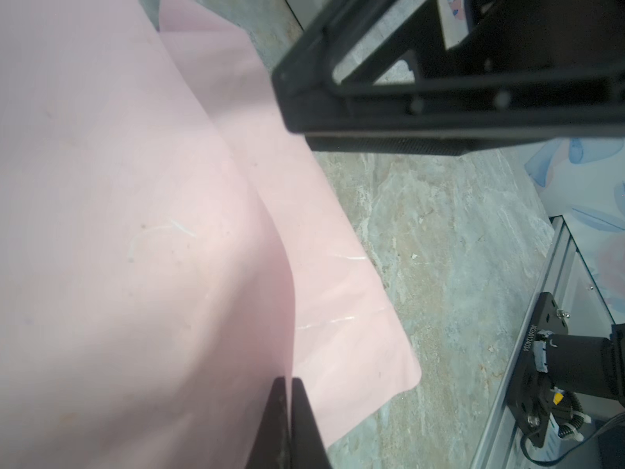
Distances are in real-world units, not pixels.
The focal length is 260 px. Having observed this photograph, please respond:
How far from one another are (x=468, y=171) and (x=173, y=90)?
15.67 inches

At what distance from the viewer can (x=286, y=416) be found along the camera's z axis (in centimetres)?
7.2

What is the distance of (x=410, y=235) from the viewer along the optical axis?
0.288 metres

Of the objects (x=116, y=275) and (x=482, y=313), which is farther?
(x=482, y=313)

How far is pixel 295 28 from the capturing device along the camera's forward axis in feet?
0.833

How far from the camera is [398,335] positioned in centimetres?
14.1

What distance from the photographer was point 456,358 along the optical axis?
0.947 ft

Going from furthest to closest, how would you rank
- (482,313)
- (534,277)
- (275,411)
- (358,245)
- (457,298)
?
(534,277) > (482,313) > (457,298) > (358,245) > (275,411)

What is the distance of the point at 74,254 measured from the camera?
0.075 meters

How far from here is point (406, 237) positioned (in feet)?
0.933

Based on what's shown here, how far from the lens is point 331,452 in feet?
0.608

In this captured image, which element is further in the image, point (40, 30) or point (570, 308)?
point (570, 308)

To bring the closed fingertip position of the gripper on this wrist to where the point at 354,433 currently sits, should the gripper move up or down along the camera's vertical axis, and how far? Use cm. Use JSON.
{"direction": "down", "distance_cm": 8.8}

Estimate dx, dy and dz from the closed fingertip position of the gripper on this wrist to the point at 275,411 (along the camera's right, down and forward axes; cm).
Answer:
(-0.2, -0.6, -2.0)

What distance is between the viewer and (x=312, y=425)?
6.9cm

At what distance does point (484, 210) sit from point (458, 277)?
128 mm

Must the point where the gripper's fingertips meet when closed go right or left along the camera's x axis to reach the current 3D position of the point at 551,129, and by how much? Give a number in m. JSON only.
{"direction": "right", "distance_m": 0.053}

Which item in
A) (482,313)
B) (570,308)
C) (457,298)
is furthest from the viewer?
(570,308)

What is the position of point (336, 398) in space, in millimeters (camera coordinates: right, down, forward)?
(11, 71, 121)

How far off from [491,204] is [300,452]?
1.459 feet

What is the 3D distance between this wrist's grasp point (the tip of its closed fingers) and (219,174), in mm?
81

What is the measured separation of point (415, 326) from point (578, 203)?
1.617ft

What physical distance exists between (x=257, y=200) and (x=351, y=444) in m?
0.189

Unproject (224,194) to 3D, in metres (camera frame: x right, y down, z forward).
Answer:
(-0.035, -0.014, 0.102)

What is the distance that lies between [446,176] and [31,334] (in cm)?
39.4

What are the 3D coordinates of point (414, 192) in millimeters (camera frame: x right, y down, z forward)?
(113, -44, 309)

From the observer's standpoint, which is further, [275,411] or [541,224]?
[541,224]
